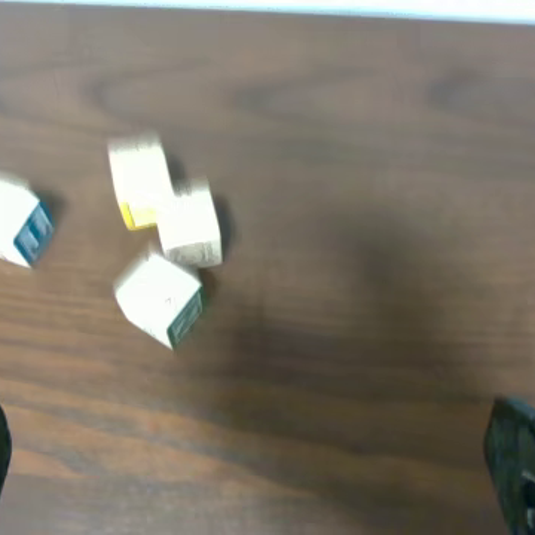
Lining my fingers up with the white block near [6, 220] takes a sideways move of 12.1 centimetres to the left.
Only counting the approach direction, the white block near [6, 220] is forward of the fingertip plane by 16.4 centimetres.
